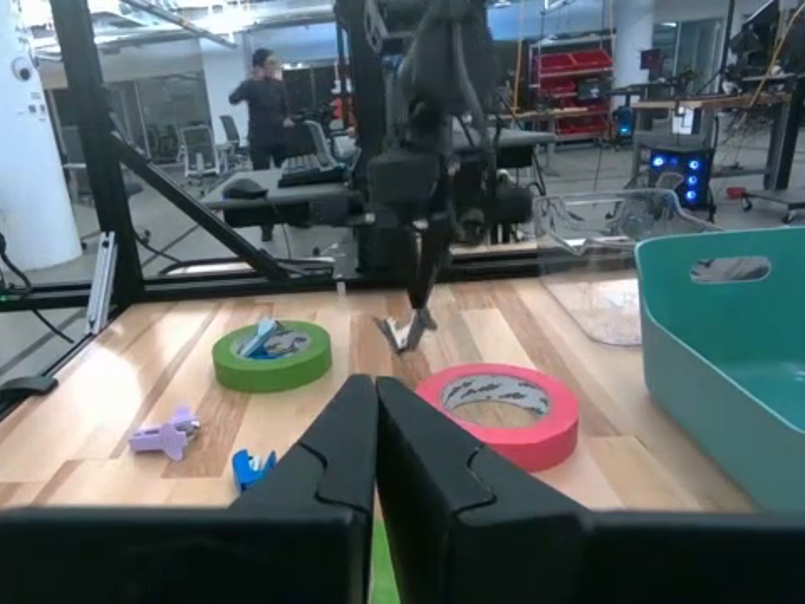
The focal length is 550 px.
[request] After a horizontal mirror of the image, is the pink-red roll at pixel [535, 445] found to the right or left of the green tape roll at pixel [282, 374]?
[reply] Left
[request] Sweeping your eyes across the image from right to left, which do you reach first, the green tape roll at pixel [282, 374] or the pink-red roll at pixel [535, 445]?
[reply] The pink-red roll
